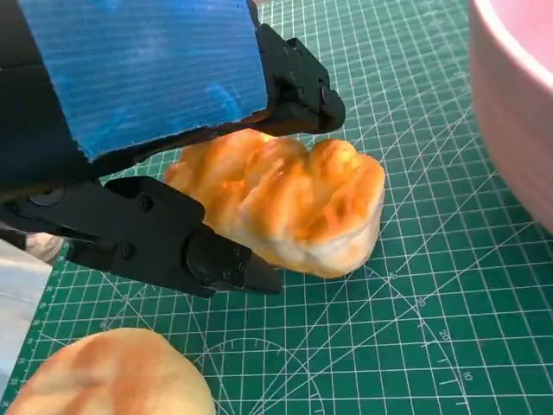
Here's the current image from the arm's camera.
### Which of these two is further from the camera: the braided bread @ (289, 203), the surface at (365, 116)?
The surface at (365, 116)

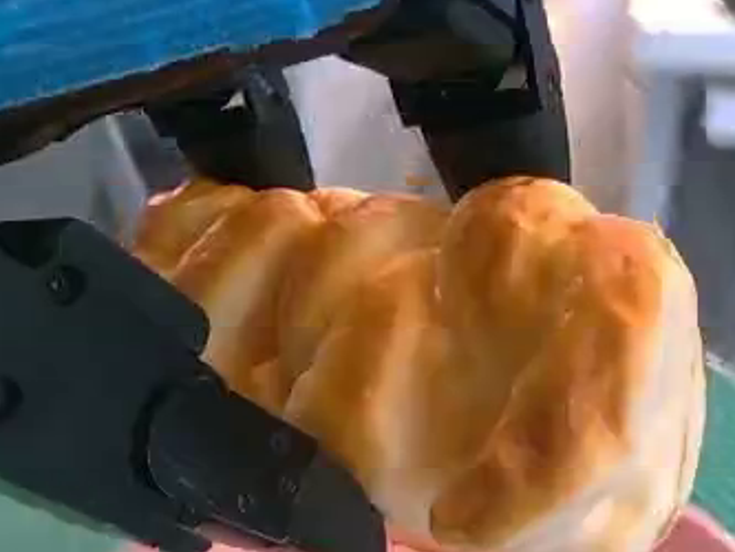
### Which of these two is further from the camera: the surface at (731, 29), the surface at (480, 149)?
The surface at (731, 29)

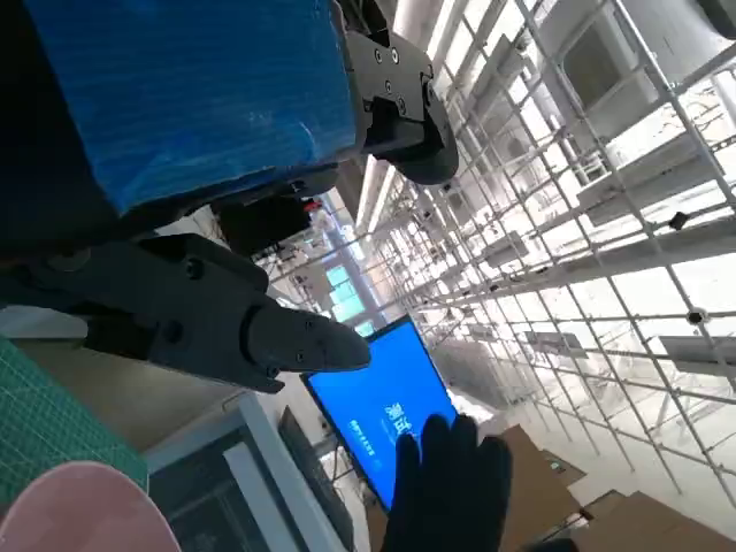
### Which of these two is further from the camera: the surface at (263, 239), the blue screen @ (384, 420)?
The surface at (263, 239)

